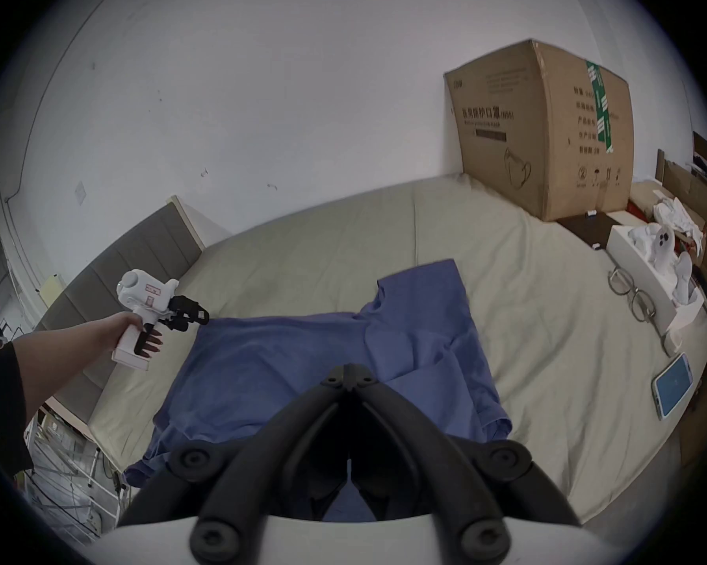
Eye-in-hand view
Say the depth of the short-sleeved shirt at [305, 364]. (in mm) Return JSON.
=> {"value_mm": 343}
For pixel [478, 251] and pixel [455, 358], which is farther from the camera? Return JSON.
=> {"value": "pixel [478, 251]"}
At what distance from the camera does pixel [249, 159] appear (mm)? Return JSON.
=> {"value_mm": 894}
How much distance lies between the short-sleeved shirt at [305, 364] and pixel [455, 358], point to point (mm)? Return JSON.
=> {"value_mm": 230}
